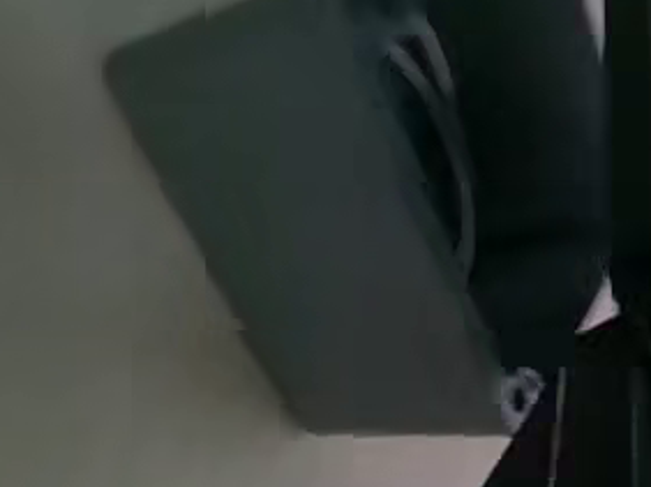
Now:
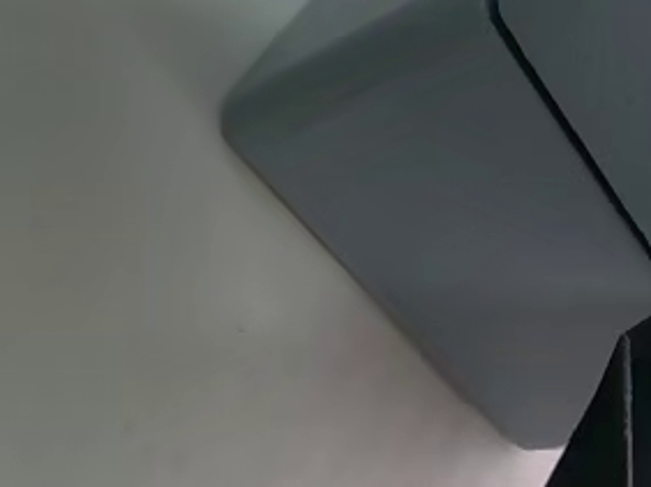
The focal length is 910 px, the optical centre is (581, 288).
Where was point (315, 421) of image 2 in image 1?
[131, 347]
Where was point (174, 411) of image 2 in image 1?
[10, 300]
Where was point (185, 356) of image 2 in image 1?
[32, 259]
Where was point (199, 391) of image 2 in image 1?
[36, 291]
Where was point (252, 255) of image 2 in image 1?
[111, 196]
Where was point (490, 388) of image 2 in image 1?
[293, 365]
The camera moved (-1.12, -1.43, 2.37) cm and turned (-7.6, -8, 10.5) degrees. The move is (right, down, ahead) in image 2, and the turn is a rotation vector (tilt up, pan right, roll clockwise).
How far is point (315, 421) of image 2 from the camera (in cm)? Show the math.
Match in image 1: (131, 347)
Lens distortion: too large to triangulate
Estimated depth: about 10.3 cm
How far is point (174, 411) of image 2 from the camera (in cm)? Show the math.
Match in image 1: (10, 300)
Lens distortion: too large to triangulate
Estimated depth: about 8.9 cm
